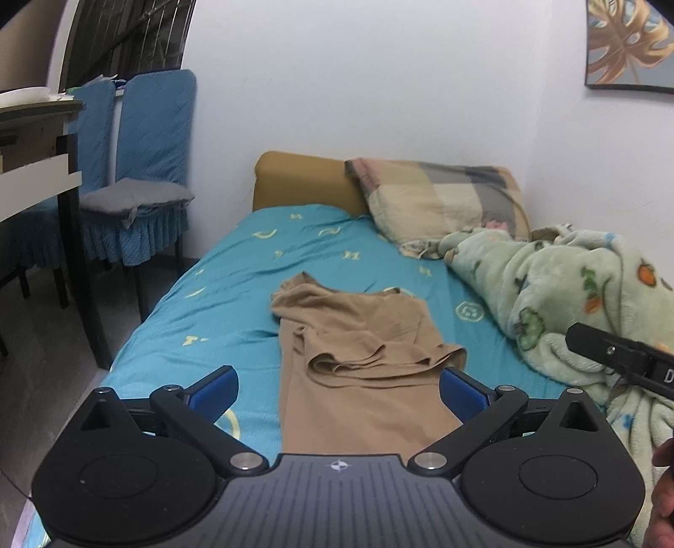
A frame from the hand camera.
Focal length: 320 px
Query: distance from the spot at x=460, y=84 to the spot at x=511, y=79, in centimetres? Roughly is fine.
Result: 26
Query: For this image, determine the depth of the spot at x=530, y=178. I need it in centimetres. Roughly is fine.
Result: 112
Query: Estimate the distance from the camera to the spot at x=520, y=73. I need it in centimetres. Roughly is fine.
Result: 91
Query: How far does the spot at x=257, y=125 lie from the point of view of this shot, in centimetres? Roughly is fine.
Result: 105
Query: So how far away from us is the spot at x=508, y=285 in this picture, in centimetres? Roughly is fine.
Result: 56
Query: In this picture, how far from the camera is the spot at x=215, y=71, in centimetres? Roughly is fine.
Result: 93
